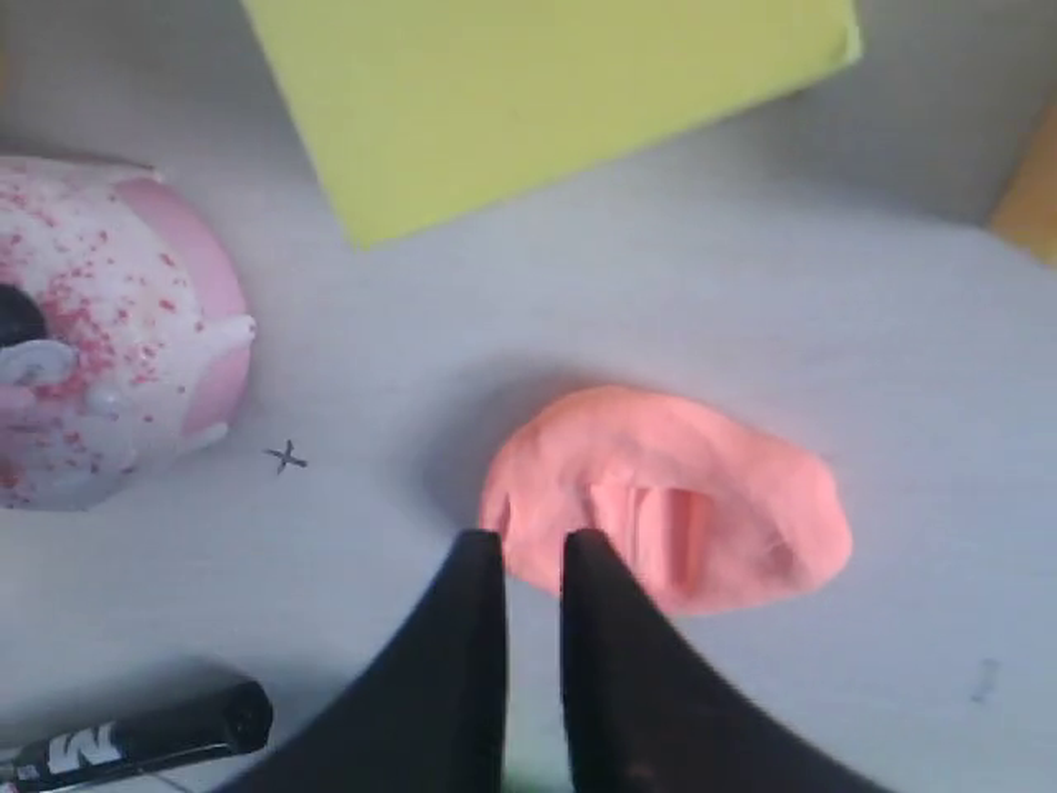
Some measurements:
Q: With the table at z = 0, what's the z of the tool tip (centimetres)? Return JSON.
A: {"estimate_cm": 5.2}
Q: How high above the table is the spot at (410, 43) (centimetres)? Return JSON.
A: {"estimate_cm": 6.3}
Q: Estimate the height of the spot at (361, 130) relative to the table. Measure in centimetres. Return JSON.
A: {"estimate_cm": 6.2}
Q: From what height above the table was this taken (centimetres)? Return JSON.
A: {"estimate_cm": 15.4}
